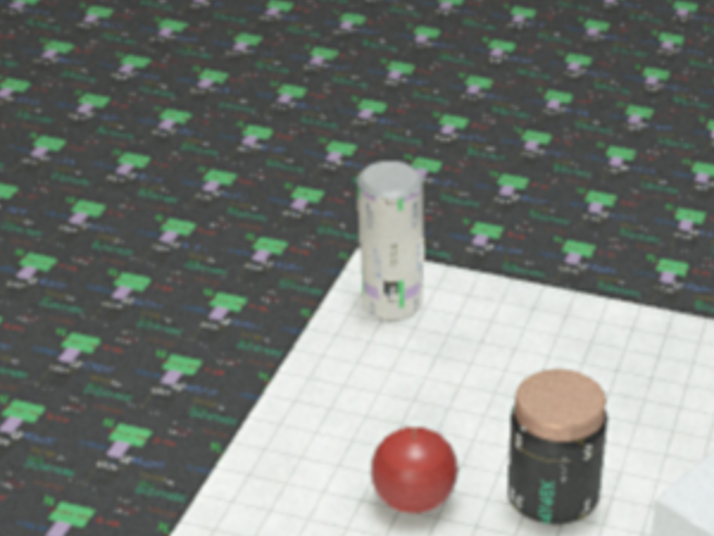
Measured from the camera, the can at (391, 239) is 4.0 ft away.
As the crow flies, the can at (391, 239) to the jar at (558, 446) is 0.9 ft.
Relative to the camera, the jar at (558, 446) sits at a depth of 3.3 ft.
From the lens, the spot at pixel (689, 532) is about 2.9 ft away.
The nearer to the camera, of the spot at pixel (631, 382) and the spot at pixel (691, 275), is the spot at pixel (631, 382).
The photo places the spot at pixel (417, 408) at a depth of 3.9 ft.
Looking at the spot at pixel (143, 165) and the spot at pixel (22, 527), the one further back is the spot at pixel (143, 165).
